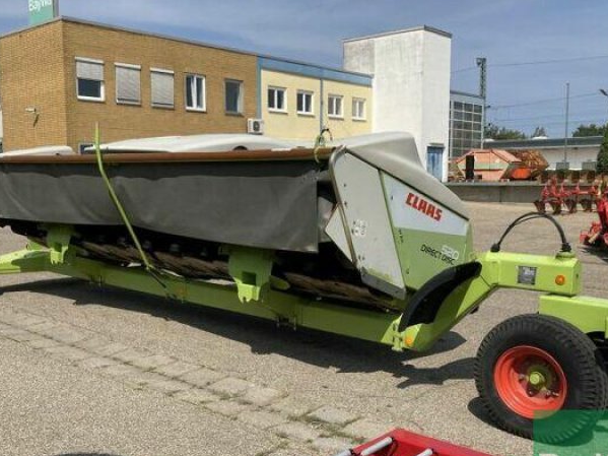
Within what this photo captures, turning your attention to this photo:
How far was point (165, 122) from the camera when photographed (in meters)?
29.6

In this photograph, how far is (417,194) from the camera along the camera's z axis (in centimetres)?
520

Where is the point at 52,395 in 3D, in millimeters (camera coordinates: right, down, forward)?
(-1826, 1215, 4778)

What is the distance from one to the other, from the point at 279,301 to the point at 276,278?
237 millimetres

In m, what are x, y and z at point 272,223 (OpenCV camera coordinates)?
(-0.24, -0.03, 5.10)

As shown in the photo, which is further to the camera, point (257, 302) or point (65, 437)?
point (257, 302)

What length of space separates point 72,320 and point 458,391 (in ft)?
13.9

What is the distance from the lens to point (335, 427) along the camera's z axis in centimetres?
438

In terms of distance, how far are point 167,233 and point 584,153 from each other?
240 feet

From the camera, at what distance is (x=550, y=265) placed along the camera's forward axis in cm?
477

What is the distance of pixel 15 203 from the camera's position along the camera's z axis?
7614mm

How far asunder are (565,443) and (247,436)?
1.92m

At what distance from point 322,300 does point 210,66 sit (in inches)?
1059

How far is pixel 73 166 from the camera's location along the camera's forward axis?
22.3 feet

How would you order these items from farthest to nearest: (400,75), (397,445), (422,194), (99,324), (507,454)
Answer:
(400,75)
(99,324)
(422,194)
(507,454)
(397,445)

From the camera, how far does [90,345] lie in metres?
6.19

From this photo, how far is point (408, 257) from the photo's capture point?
16.5 ft

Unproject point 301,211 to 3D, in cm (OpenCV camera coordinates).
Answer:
(-2, -12, 490)

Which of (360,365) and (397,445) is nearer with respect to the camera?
(397,445)

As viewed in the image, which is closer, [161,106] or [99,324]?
[99,324]

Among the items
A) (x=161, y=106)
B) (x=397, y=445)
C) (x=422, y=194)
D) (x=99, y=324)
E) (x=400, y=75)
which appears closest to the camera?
(x=397, y=445)

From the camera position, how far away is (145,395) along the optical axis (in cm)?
485

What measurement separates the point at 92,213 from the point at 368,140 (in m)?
3.13
